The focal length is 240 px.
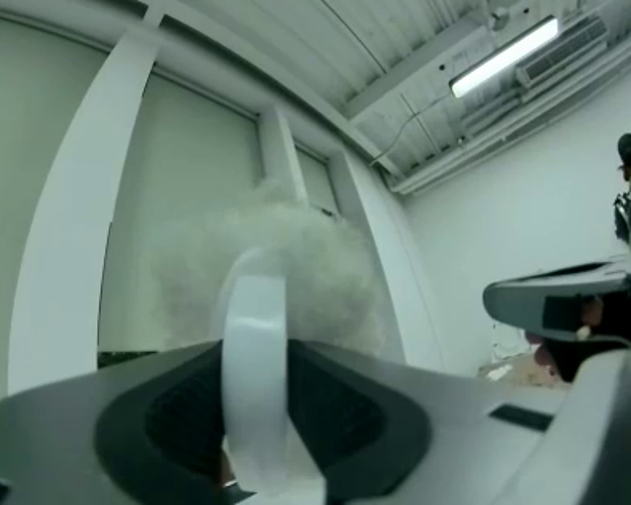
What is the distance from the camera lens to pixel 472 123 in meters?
2.44

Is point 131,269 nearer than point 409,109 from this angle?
Yes

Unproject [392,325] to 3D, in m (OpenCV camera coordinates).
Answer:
(0.534, 0.502, 1.670)

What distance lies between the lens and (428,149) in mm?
2912

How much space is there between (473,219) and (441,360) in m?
1.59

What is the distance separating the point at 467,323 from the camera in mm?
2468

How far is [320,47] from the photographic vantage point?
4.614ft

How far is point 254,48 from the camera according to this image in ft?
3.73

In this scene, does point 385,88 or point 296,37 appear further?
point 385,88

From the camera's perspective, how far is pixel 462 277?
8.608ft

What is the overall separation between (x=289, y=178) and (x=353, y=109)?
3.953ft

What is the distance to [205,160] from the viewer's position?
104.3 cm

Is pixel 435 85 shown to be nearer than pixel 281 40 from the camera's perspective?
No

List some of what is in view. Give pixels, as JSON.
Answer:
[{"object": "handle", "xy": [254, 374]}]

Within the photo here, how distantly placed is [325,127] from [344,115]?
0.21 meters

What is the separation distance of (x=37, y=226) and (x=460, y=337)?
322.7cm

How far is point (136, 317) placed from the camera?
1.999 ft

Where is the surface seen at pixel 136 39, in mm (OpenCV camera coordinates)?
(-843, -1070, 700)
